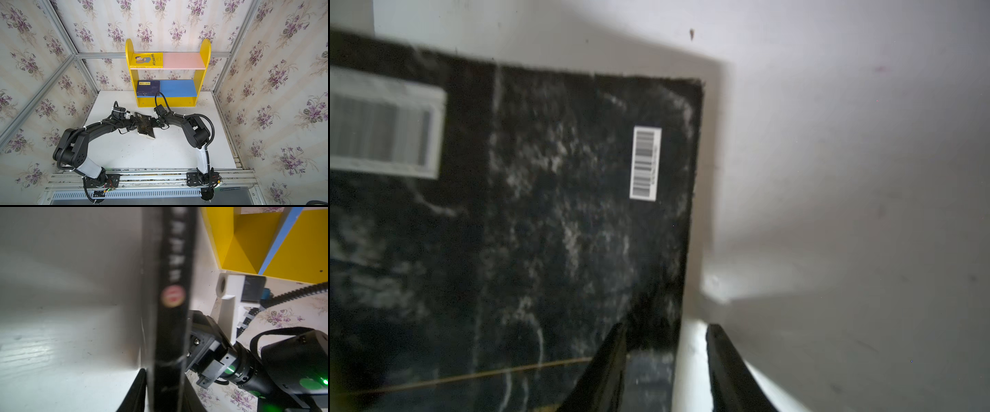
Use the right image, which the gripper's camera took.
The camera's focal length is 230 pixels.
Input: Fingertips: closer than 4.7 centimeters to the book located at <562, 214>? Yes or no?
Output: No.
